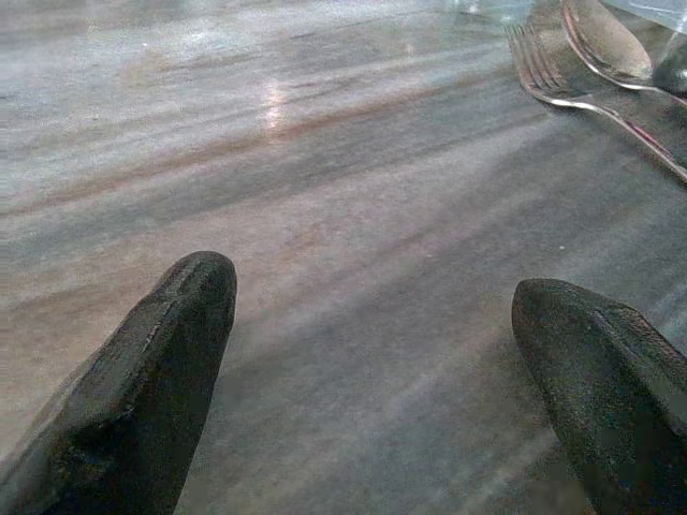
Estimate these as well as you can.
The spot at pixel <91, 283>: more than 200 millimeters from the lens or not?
No.
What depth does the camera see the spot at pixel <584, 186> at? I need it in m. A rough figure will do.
Approx. 0.14 meters.
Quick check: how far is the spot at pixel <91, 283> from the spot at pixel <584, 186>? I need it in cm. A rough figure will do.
Approx. 14 centimeters.
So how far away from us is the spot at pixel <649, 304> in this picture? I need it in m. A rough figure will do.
Approx. 0.11 meters.
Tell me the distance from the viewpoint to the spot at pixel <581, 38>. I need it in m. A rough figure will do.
Approx. 0.21 meters.
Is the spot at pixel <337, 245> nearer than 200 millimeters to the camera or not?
Yes.
